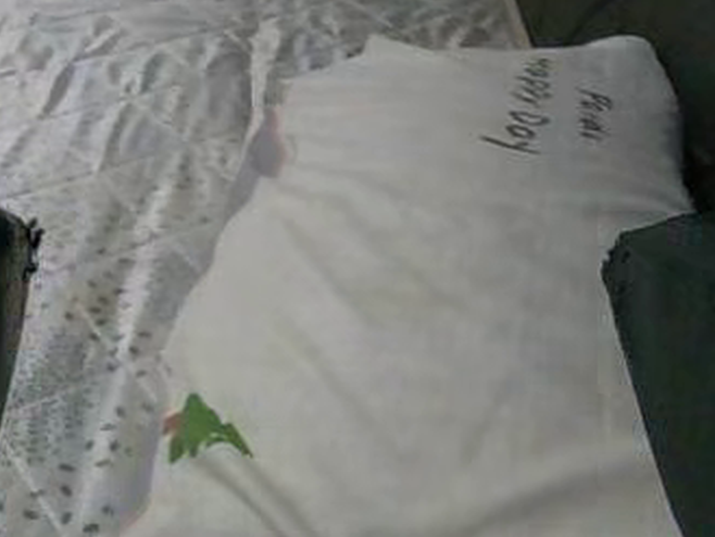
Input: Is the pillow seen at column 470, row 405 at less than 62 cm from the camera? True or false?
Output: True
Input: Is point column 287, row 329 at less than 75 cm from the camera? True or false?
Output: True
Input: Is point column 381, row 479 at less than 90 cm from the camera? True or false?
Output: True
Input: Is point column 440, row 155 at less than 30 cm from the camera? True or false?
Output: False
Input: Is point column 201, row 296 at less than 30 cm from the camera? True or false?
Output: False
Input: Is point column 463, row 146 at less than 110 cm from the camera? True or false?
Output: True
